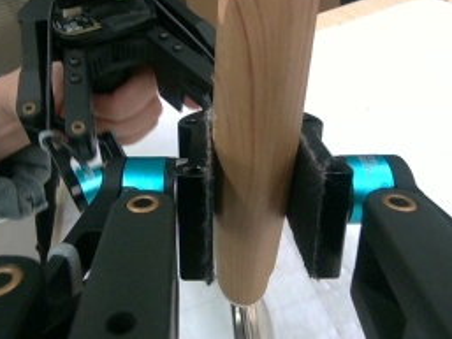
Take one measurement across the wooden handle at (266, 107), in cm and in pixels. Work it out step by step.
Physical size ≈ 2.0 cm
Edges: (213, 102), (303, 112)
Size in the image = √((303 − 213)² + (112 − 102)²) = 91 px
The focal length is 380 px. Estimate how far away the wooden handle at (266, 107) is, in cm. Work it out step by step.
Depth = focal length × physical size / size in the image = 380 × 2.0 / 91 = 8.4 cm
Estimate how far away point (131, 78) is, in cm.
22.4
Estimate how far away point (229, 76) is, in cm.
8.0
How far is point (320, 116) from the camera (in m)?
0.36
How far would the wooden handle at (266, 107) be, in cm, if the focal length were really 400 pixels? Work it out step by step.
Depth = focal length × physical size / size in the image = 400 × 2.0 / 91 = 8.8 cm
